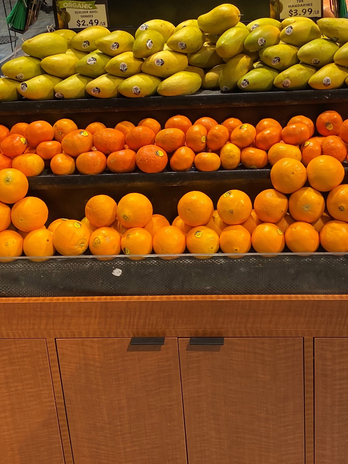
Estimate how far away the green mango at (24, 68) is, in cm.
187.1
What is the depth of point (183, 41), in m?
1.84
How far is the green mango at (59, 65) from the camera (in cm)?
189.0
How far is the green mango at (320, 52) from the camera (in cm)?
178.7
